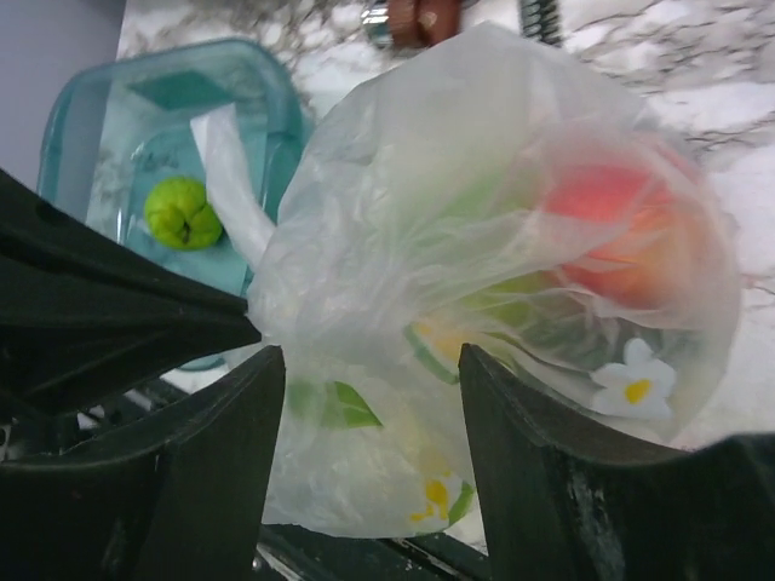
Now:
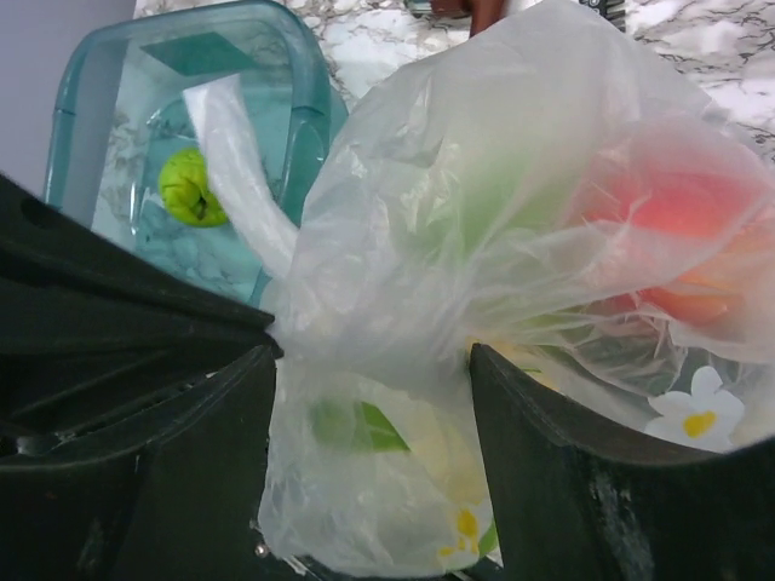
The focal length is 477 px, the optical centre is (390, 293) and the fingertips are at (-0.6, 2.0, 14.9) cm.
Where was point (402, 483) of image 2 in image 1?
[374, 455]
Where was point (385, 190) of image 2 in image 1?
[337, 187]
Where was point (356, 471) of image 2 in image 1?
[330, 443]
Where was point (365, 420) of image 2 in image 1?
[338, 397]
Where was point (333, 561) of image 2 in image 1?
[310, 521]
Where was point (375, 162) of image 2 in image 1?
[330, 165]
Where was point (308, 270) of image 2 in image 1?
[276, 258]
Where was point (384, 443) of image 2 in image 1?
[358, 419]
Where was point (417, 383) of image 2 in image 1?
[368, 357]
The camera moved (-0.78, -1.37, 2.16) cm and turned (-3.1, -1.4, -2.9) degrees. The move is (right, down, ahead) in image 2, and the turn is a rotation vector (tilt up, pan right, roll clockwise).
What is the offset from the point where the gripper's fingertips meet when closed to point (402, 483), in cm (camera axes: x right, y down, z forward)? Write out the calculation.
Same point in image 1: (374, 455)
Lens distortion: small
Without the rotation = (374, 455) rotated by (3.1, 1.4, 2.9) degrees = (378, 426)
Parallax in y = 426 − 483 = -57 px
Pixels from centre = 426 − 293 = 133 px
Depth = (focal length × move down − pixels from centre × move ahead) / parallax = (477 × (-1.37) − 133 × 2.16) / (-57) = (-653.49 − 287.28) / (-57) = -940.77 / (-57) = 16.5 cm
Right of the camera = (x − centre x) × depth / focal length = (402 − 390) × 16.5 / 477 = 0.4 cm
Down from the camera = (y − centre y) × depth / focal length = (483 − 293) × 16.5 / 477 = 6.6 cm
Offset = (right, down, depth) − fingertips = (0.4, 6.6, 16.5) − (-0.6, 2.0, 14.9) = (1.0, 4.6, 1.6) cm
Would closing now pinch that exact spot? no
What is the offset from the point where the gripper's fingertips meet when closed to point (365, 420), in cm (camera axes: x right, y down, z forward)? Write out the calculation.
Same point in image 1: (338, 397)
Lens distortion: small
Without the rotation = (338, 397) rotated by (3.1, 1.4, 2.9) degrees = (346, 368)
Parallax in y = 368 − 420 = -52 px
Pixels from centre = 368 − 293 = 75 px
Depth = (focal length × move down − pixels from centre × move ahead) / parallax = (477 × (-1.37) − 75 × 2.16) / (-52) = (-653.49 − 162) / (-52) = -815.49 / (-52) = 15.7 cm
Right of the camera = (x − centre x) × depth / focal length = (365 − 390) × 15.7 / 477 = -0.8 cm
Down from the camera = (y − centre y) × depth / focal length = (420 − 293) × 15.7 / 477 = 4.2 cm
Offset = (right, down, depth) − fingertips = (-0.8, 4.2, 15.7) − (-0.6, 2.0, 14.9) = (-0.2, 2.2, 0.8) cm
Would closing now pinch that exact spot? no
